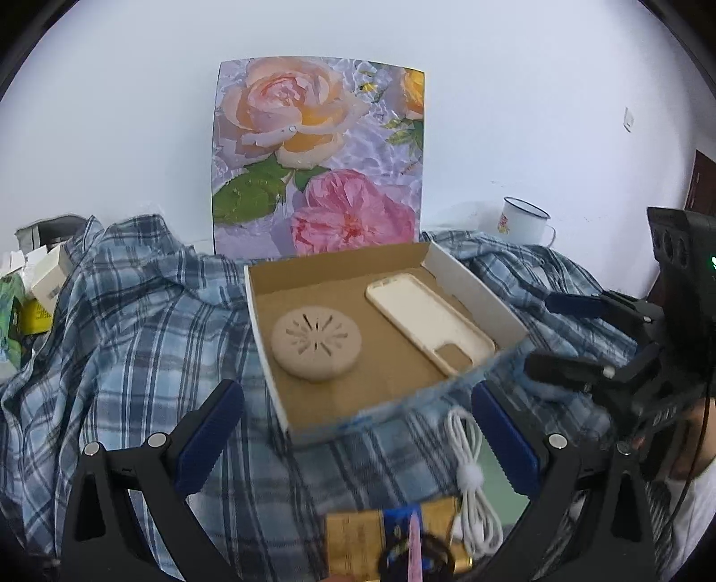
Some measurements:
| nearer of the surface at (350, 338) and the surface at (350, 250) | surface at (350, 338) |
| dist the white enamel mug at (521, 222) to the surface at (441, 489) (millimeters) | 479 |
| the cream phone case at (428, 320) depth from viewpoint (millimeters) | 291 |
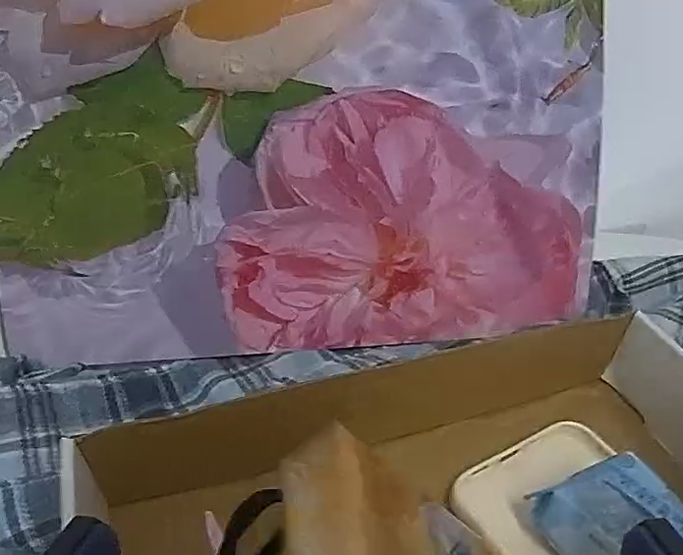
| nearer of the floral board at (294, 58) and the blue tissue pack at (607, 510) | blue tissue pack |
| dist the surface at (593, 378) to the floral board at (294, 58) (millimeters) | 198 |
| the surface at (496, 526) depth from viewpoint (millimeters) | 195 |
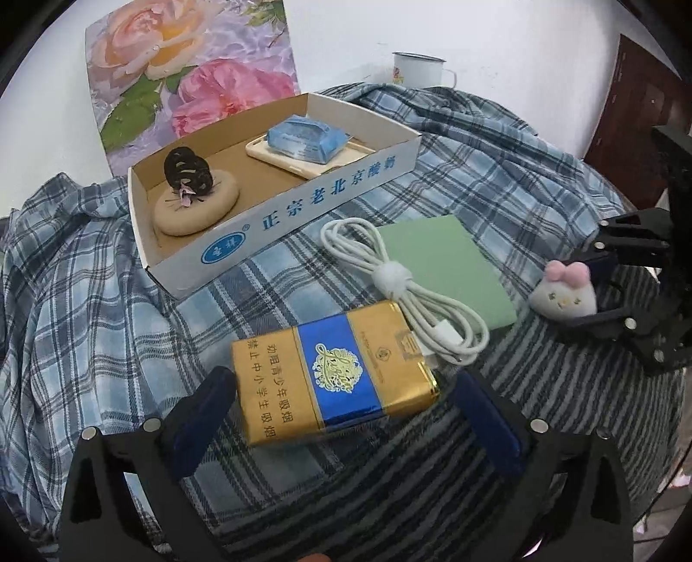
| nearer of the blue tissue pack at (306, 138) and the surface at (414, 226) | surface at (414, 226) |
| dist the blue tissue pack at (306, 138) to the grey striped cloth at (540, 381) (millimeters) | 267 |
| the surface at (142, 191) depth from viewpoint (millimeters) | 204 |
